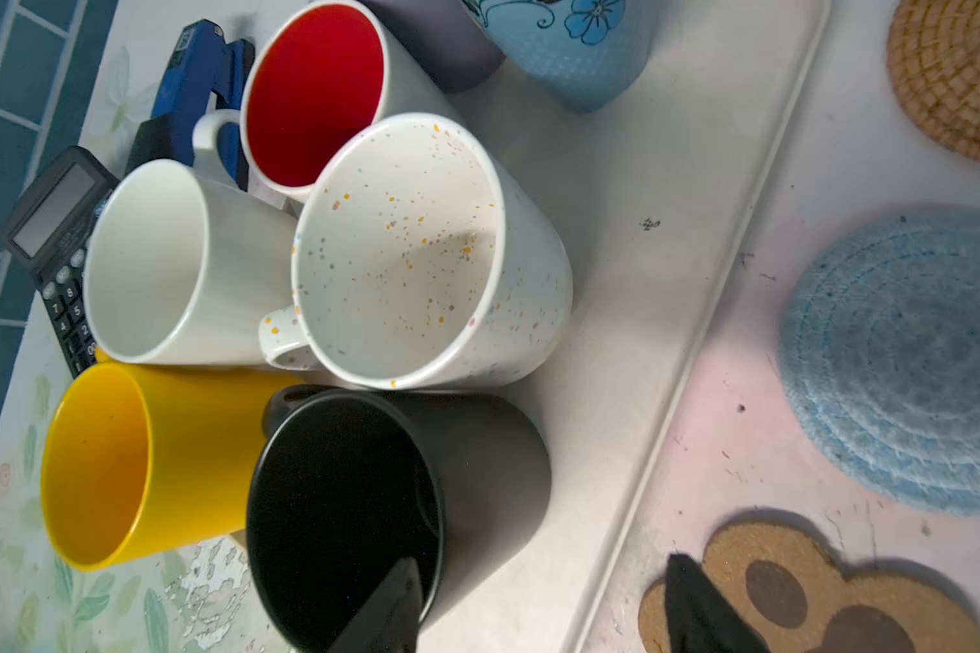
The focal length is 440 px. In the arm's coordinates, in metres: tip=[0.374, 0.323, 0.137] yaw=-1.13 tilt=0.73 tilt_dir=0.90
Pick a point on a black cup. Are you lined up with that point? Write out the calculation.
Black cup: pixel (344, 515)
Going straight down, the gripper lands at: (626, 489)
Gap right in the picture ≈ -0.109 m
Gap up in the picture ≈ -0.006 m
Picture right, in the arm's axes = (cos(yaw), sin(yaw)) = (cos(-1.13), sin(-1.13)) = (0.427, -0.904)
Picture up, in the arm's axes = (-sin(yaw), cos(yaw)) = (0.904, 0.427)
Move = gap right × picture right + gap up × picture up = -0.109 × (0.427, -0.904) + (-0.006) × (0.904, 0.427) = (-0.052, 0.096) m
Target = tip + move = (0.374, 0.323) + (-0.052, 0.096) = (0.322, 0.419) m
Distance to move = √((-0.052)² + 0.096²) = 0.109 m
Lined up (within 0.02 m)? 0.109 ≥ 0.02, so no
